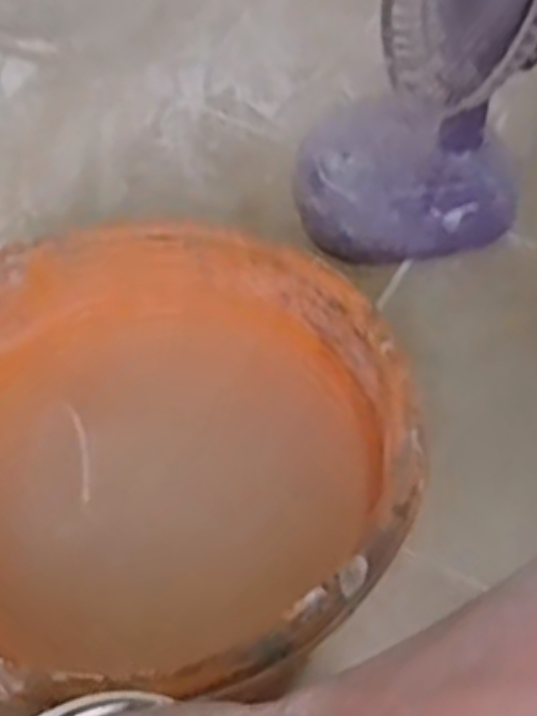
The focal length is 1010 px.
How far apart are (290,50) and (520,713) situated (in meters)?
0.748

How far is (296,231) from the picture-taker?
0.816m

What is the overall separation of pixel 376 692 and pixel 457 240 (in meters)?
0.523

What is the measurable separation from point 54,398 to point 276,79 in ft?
1.467

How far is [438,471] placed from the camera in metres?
0.686

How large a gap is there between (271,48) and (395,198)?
0.231m

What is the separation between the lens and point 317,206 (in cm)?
80.8

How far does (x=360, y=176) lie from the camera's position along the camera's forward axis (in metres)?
0.813

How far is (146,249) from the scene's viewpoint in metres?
0.585

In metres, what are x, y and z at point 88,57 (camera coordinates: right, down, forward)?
(-0.160, -0.262, 0.965)

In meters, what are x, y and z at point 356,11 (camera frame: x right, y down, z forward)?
(0.082, -0.312, 0.989)

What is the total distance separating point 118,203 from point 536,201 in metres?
0.334

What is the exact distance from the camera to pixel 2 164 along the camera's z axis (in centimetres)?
88.1

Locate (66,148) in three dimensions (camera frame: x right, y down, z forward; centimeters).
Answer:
(-16.8, -17.1, 89.2)

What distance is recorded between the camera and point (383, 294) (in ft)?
2.603

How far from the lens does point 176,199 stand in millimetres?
845

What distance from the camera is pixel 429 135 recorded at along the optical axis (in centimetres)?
82.5

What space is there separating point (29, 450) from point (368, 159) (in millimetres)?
380
